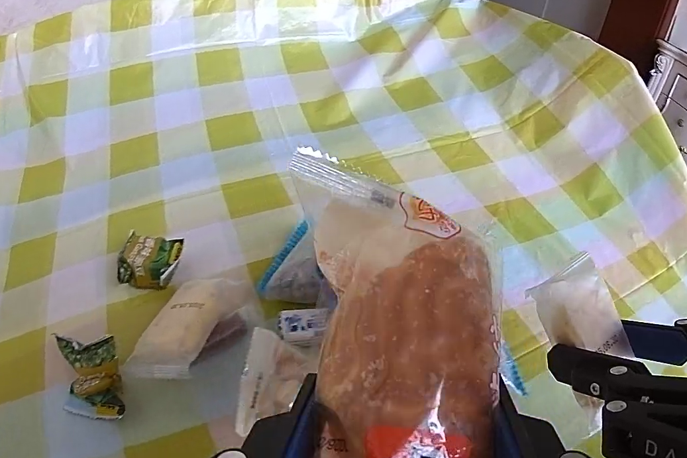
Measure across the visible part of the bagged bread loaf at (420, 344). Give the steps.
Real span ~ 4.8 cm
Edges: (322, 347), (498, 342)
Span in pixels = sqrt((498 - 322)**2 + (347 - 342)**2) = 176 px
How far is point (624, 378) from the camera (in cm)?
13.1
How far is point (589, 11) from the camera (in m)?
1.471
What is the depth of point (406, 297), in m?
0.107
